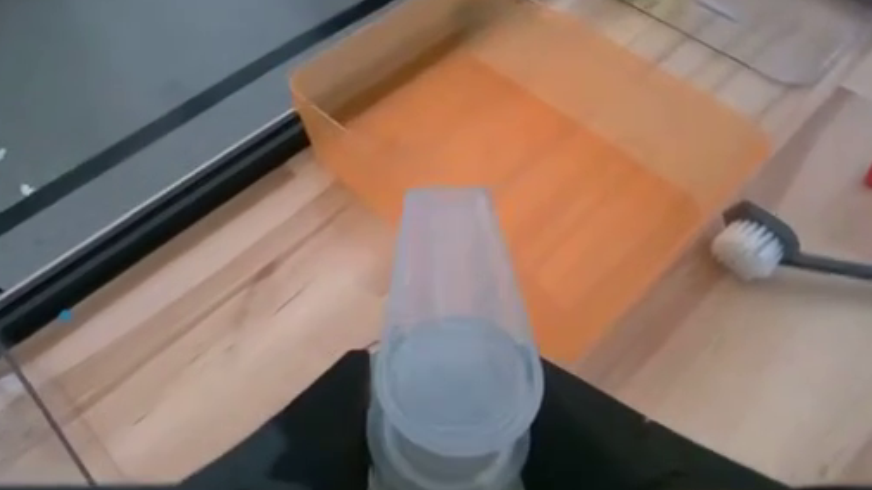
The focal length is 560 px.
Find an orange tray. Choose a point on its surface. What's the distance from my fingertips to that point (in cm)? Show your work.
Where the fingertips would meet: pixel (444, 380), depth ≈ 11.0 cm
Orange tray: pixel (475, 94), depth ≈ 44.3 cm
Ahead = object depth - fingertip depth = 44.3 - 11.0 = 33.3 cm
Right of the fingertips ≈ 5.6 cm
Down from the fingertips ≈ -16.9 cm
Straight-line distance = √(ahead² + right² + down²) = √(33.3² + 5.6² + (-16.9)²) = 37.8 cm
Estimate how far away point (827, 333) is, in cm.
33.9
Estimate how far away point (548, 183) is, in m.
0.398
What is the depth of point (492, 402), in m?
0.086
